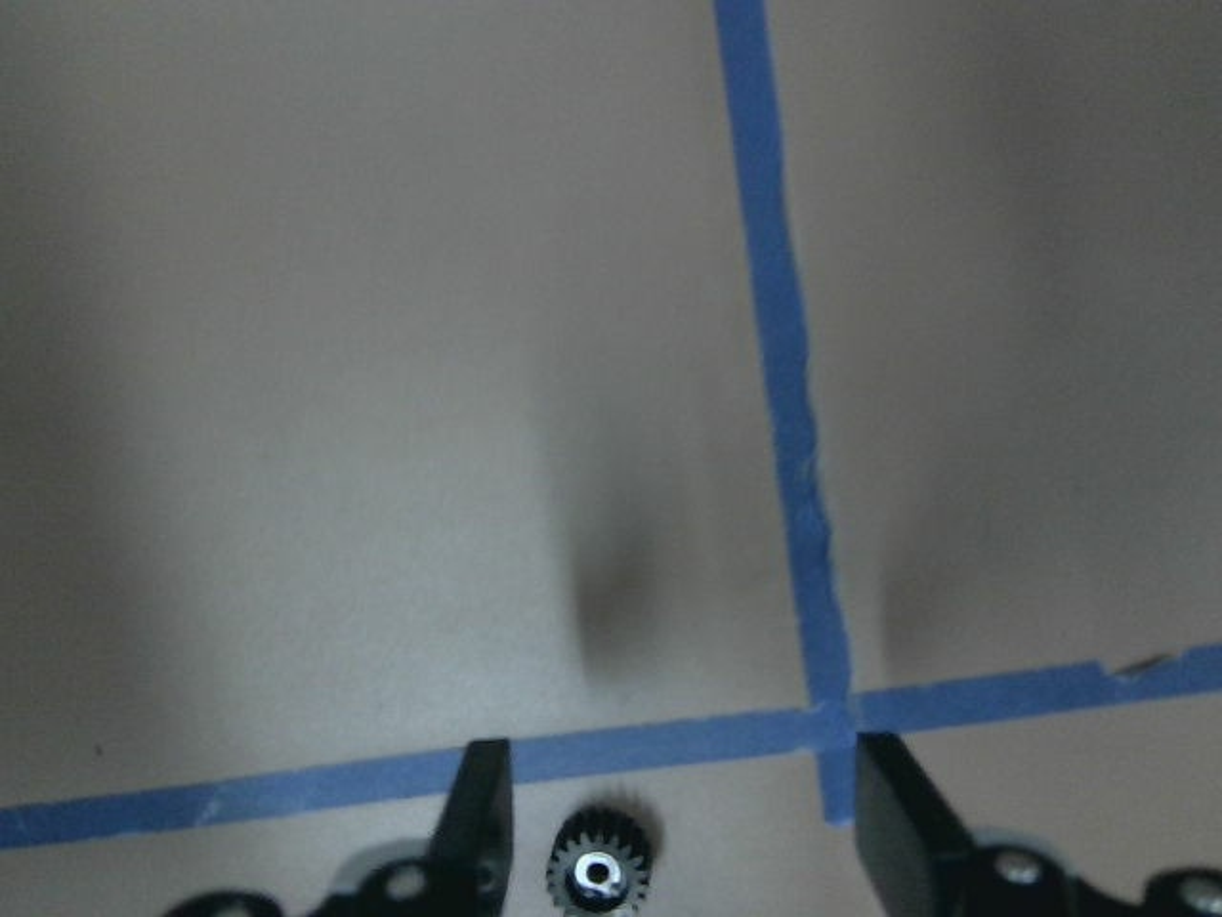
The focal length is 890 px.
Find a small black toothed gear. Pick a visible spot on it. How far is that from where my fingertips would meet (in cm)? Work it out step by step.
Where the fingertips would meet: at (680, 778), depth: about 16.0 cm
Small black toothed gear: at (600, 864), depth: about 19.2 cm
Ahead = object depth - fingertip depth = 19.2 - 16.0 = 3.2 cm
Right of the fingertips: about -1.5 cm
Down from the fingertips: about 3.0 cm
Total distance = sqrt(ahead^2 + right^2 + down^2) = sqrt(3.2^2 + (-1.5)^2 + 3.0^2) = 4.6 cm
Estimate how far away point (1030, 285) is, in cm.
17.9
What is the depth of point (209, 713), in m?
0.20
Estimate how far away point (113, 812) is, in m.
0.20
